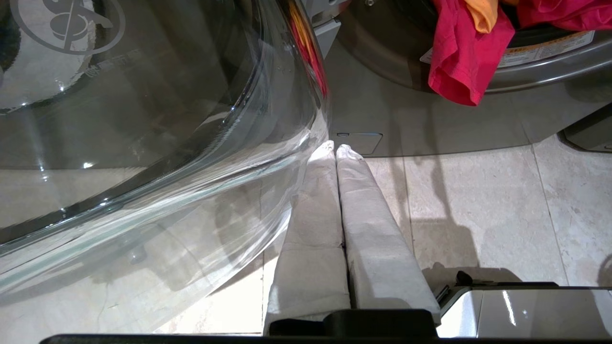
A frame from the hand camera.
Can you measure the spot at x=485, y=135 to the seal at x=418, y=14?
A: 0.40 metres
B: 0.86 metres
Answer: A
Can you measure the spot at x=506, y=270 to the spot at x=560, y=186?
A: 0.26 metres
B: 0.04 metres
C: 0.07 metres
D: 0.14 metres
Answer: A
Can you measure the spot at x=379, y=13 to the spot at x=595, y=226?
A: 0.76 metres
B: 1.30 metres
Answer: A
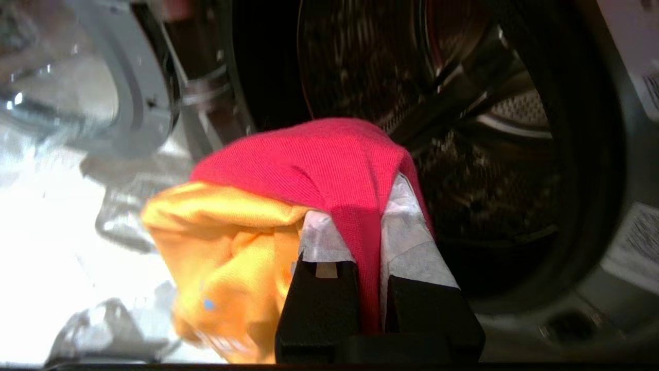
Can you measure the spot at x=230, y=122 to the spot at x=134, y=98?
A: 0.07 metres
B: 0.13 metres
Answer: B
Can you measure the spot at x=119, y=44 to the spot at x=133, y=92?
A: 0.05 metres
B: 0.07 metres
Answer: B
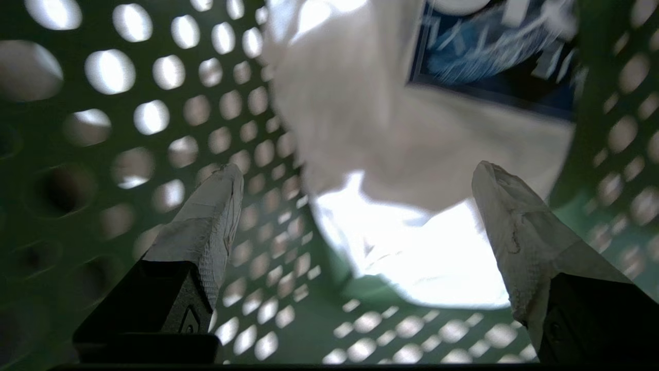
Can you measure the spot at x=384, y=206 to the spot at x=414, y=189?
A: 0.01 metres
B: 0.03 metres
Answer: B
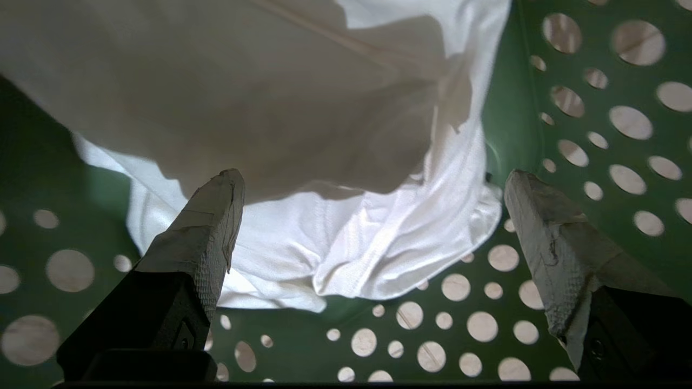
Can you measure the spot at x=240, y=299 to the spot at x=518, y=159?
A: 0.09 metres
B: 0.20 metres
C: 0.13 metres
Answer: B
